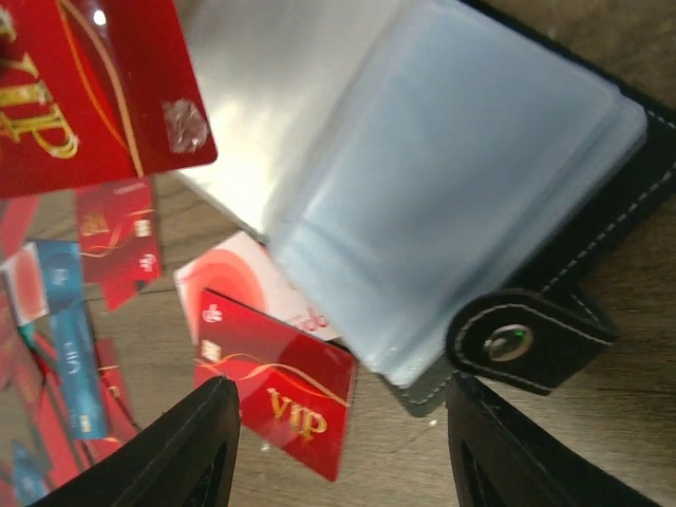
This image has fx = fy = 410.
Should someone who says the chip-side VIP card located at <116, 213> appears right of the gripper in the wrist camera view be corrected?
yes
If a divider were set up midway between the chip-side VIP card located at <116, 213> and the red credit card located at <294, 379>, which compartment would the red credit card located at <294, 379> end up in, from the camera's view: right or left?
right
